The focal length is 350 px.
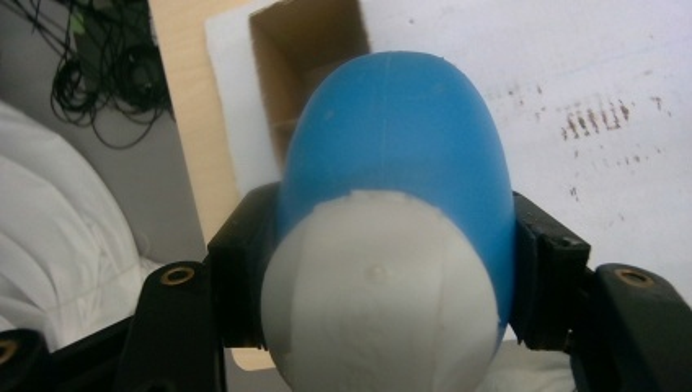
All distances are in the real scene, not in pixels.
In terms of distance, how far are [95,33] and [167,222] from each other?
2.252 feet

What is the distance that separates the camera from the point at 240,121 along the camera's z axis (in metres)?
0.488

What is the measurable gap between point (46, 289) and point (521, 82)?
1.553 meters

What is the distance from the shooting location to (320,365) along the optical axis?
0.060m

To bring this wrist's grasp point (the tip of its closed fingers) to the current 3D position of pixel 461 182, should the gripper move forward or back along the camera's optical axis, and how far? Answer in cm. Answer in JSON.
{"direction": "back", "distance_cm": 3.7}

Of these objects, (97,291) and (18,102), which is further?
(18,102)

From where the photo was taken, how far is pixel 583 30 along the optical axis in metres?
0.398

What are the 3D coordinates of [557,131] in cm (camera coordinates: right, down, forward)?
(24.8, -7.4, 40.8)

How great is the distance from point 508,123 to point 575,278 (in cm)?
38.7

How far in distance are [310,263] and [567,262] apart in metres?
0.053

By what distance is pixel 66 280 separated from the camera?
1221 millimetres

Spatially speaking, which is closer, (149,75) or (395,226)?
(395,226)

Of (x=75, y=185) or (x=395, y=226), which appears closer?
(x=395, y=226)

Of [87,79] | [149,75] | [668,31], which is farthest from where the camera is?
[87,79]

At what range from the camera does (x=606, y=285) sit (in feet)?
0.221

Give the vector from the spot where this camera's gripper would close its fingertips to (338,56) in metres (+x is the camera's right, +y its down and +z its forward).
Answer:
(-0.018, -0.174, 0.312)

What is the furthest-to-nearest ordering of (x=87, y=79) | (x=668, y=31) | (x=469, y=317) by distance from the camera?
(x=87, y=79) > (x=668, y=31) > (x=469, y=317)

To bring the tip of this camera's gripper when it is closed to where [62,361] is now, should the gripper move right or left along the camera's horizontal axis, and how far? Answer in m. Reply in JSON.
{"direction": "left", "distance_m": 0.062}

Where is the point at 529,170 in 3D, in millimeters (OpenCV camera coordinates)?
(219, -29, 415)

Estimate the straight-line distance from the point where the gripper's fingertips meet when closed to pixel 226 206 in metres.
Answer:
0.436

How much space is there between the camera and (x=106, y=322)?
1228mm

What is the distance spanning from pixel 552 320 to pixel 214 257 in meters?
0.075

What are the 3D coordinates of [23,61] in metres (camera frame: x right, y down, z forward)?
(-1.218, -0.509, 1.333)

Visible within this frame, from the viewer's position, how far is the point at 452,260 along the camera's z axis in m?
0.062

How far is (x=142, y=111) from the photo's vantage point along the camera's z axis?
1212mm

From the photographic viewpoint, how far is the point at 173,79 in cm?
51.7

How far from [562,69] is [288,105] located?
0.316 metres
